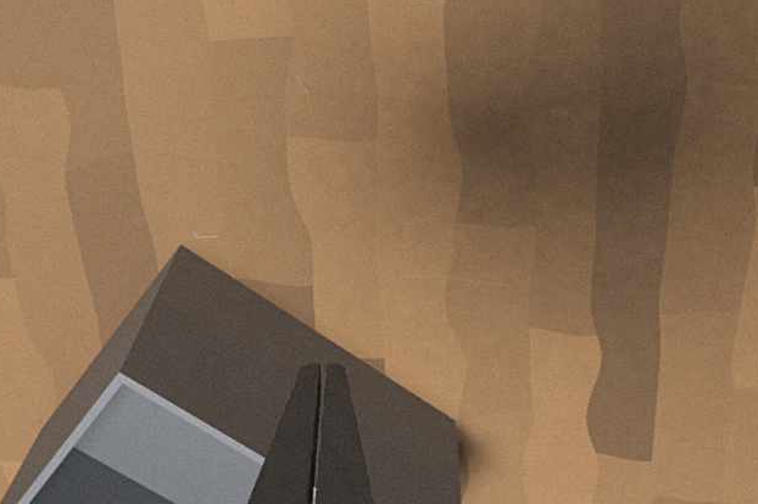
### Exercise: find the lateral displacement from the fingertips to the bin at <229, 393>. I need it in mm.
Maybe 45mm to the left.

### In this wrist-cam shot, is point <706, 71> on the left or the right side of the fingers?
The answer is right.

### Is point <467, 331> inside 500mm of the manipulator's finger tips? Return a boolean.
True

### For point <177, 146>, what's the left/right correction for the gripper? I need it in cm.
About 7.1cm to the left.

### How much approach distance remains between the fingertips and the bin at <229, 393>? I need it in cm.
Approx. 11.9cm.

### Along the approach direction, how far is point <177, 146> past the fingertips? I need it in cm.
19.9cm ahead.

